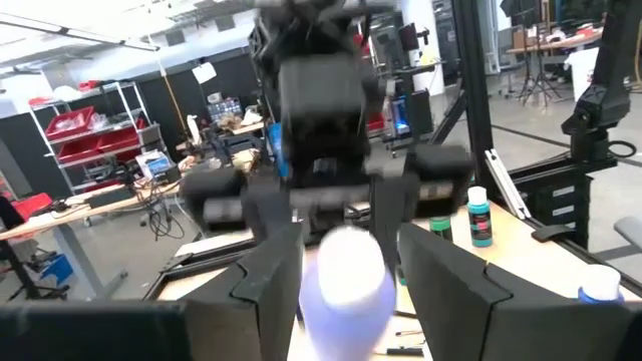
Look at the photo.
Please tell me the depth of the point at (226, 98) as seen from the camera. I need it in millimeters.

4523 millimeters

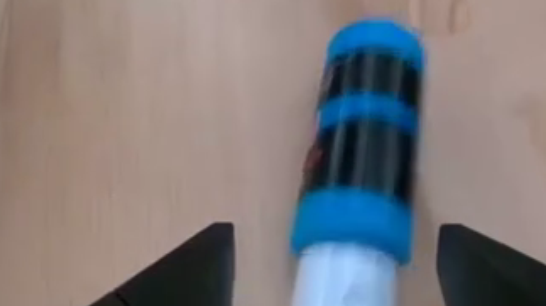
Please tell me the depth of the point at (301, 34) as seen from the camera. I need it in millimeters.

213 millimeters

